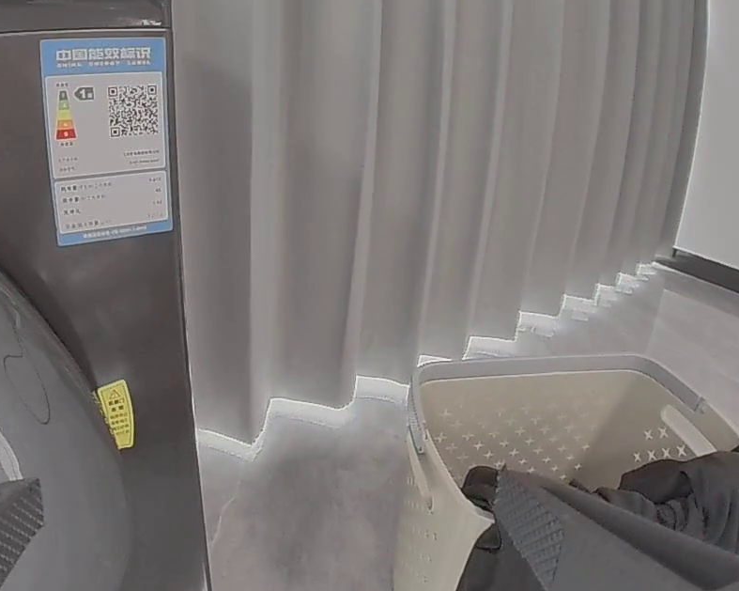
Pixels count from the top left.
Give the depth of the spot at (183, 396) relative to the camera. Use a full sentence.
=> Measured from the camera, the spot at (183, 396) is 31.5 centimetres away.
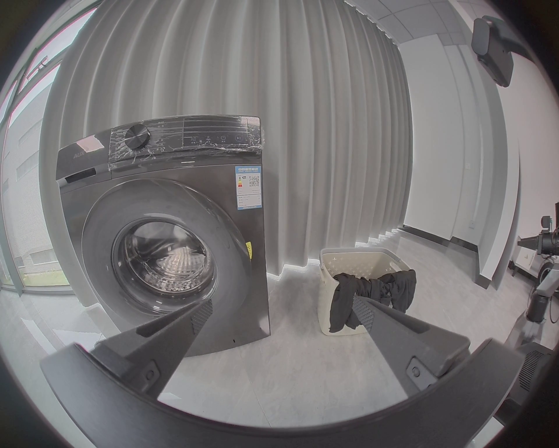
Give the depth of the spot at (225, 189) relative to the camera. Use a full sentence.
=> Measured from the camera, the spot at (225, 189) is 35.4 centimetres away.
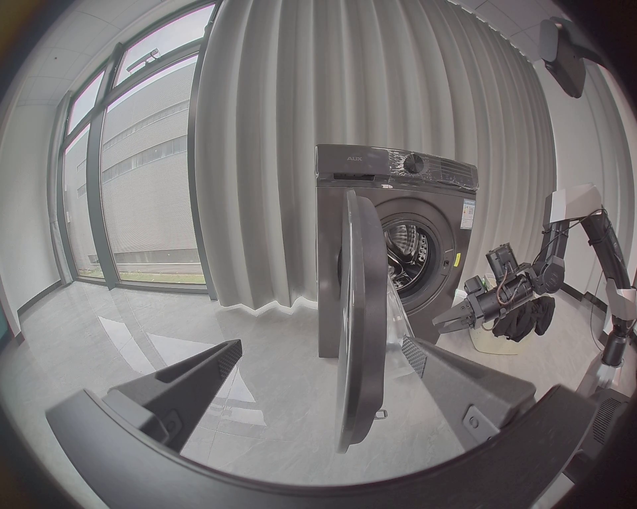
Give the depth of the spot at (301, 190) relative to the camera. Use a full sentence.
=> Measured from the camera, the spot at (301, 190) is 89.9 centimetres away.
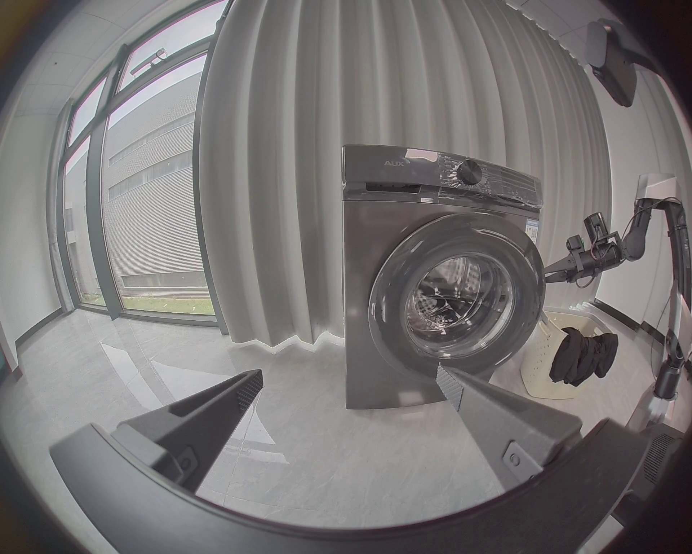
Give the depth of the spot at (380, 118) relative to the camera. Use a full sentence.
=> Measured from the camera, the spot at (380, 118) is 67.0 centimetres away.
